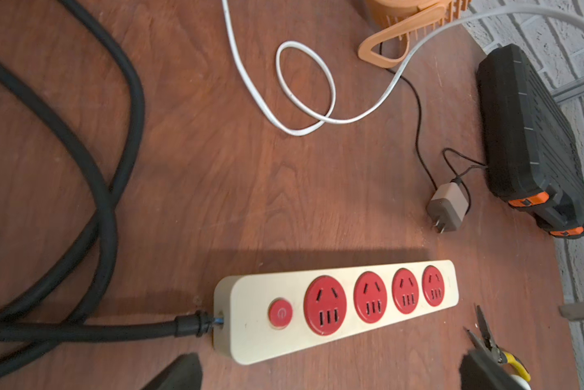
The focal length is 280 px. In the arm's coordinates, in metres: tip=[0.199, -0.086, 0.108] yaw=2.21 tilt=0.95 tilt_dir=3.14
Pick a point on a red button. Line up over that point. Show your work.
Red button: at (280, 313)
Going straight down, the gripper lands at: (246, 329)
Offset right in the picture ~ 0.020 m
Offset up in the picture ~ 0.007 m
Picture right, in the arm's axes = (cos(yaw), sin(yaw)) = (cos(2.21), sin(2.21)) = (-0.597, 0.803)
Picture up, in the arm's axes = (-sin(yaw), cos(yaw)) = (-0.803, -0.597)
Move = offset right * picture right + offset up * picture up = 0.020 * (-0.597, 0.803) + 0.007 * (-0.803, -0.597) = (-0.018, 0.012) m
Goal = tip + move = (0.199, -0.086) + (-0.018, 0.012) = (0.181, -0.074) m
Distance to move = sqrt((-0.018)**2 + 0.012**2) = 0.022 m
Lined up before moving (within 0.02 m)? 0.022 >= 0.02, so no
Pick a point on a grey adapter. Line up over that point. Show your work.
Grey adapter: at (448, 207)
Going straight down, the gripper lands at: (246, 329)
Offset right in the picture ~ 0.234 m
Offset up in the picture ~ 0.098 m
Picture right, in the arm's axes = (cos(yaw), sin(yaw)) = (cos(2.21), sin(2.21)) = (-0.597, 0.803)
Picture up, in the arm's axes = (-sin(yaw), cos(yaw)) = (-0.803, -0.597)
Move = offset right * picture right + offset up * picture up = 0.234 * (-0.597, 0.803) + 0.098 * (-0.803, -0.597) = (-0.218, 0.129) m
Goal = tip + move = (0.199, -0.086) + (-0.218, 0.129) = (-0.019, 0.043) m
Distance to move = sqrt((-0.218)**2 + 0.129**2) = 0.253 m
Lined up before moving (within 0.02 m)? 0.253 >= 0.02, so no
